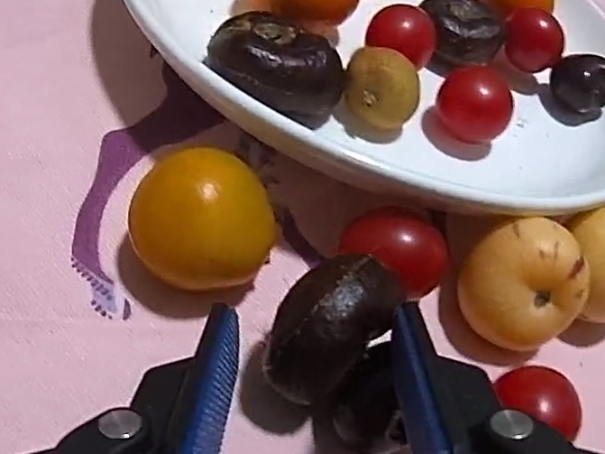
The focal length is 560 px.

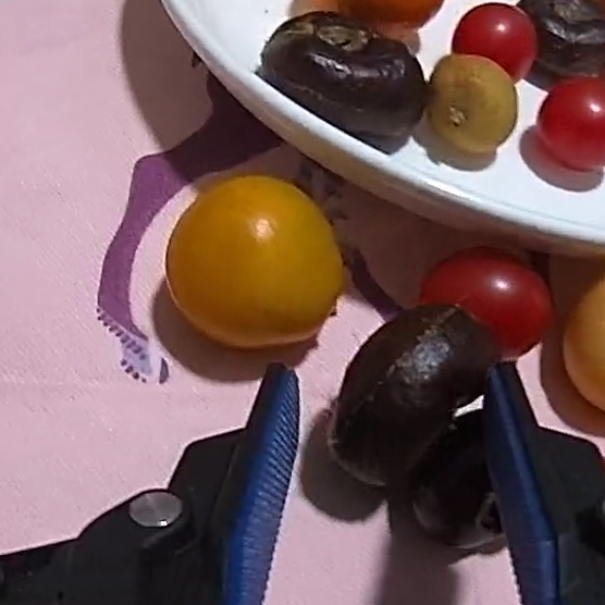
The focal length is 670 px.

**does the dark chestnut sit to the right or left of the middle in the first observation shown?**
Right.

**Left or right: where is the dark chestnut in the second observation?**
Right.

